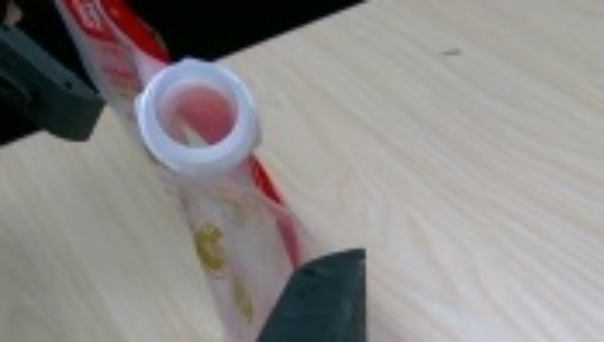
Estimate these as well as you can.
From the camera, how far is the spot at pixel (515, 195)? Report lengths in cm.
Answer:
roughly 39.0 cm
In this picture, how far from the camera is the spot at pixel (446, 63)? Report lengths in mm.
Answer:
roughly 508 mm
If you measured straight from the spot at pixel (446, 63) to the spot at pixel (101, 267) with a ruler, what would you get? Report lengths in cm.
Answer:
roughly 25.6 cm
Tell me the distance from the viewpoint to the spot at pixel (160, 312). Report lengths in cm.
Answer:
roughly 37.2 cm
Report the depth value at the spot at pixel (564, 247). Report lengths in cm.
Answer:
roughly 35.3 cm
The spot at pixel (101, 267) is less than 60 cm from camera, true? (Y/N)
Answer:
Y
